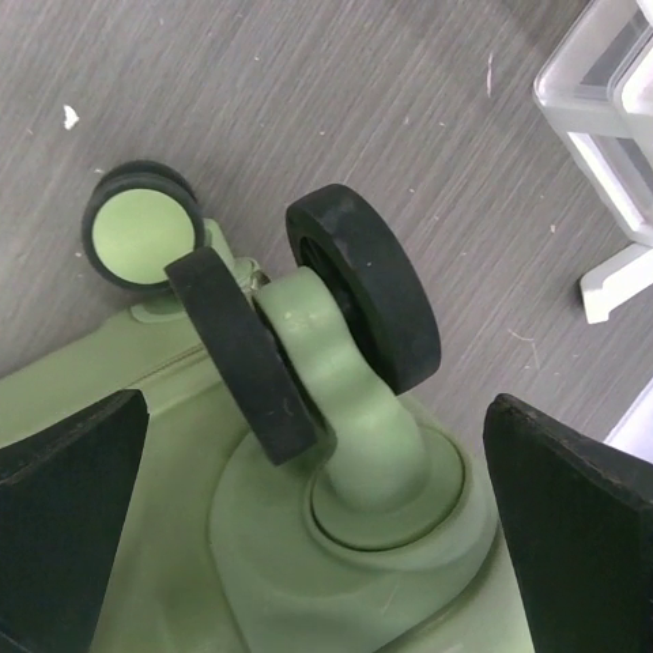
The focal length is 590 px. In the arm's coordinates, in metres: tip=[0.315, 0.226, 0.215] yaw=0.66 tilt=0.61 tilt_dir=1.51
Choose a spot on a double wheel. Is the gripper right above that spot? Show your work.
Double wheel: at (348, 313)
Going straight down, the gripper lands at: (308, 405)
Gap right in the picture ≈ 0.007 m
Gap up in the picture ≈ 0.026 m
Picture right, in the arm's axes = (cos(yaw), sin(yaw)) = (cos(0.66), sin(0.66)) = (0.790, 0.613)
Picture up, in the arm's axes = (-sin(yaw), cos(yaw)) = (-0.613, 0.790)
Move = gap right · picture right + gap up · picture up = 0.007 · (0.790, 0.613) + 0.026 · (-0.613, 0.790) = (-0.010, 0.025) m
New position = tip + move = (0.315, 0.226) + (-0.010, 0.025) = (0.305, 0.251) m
Length of the move = √((-0.010)² + 0.025²) = 0.027 m
Lined up (within 0.02 m)? 0.027 ≥ 0.02, so no
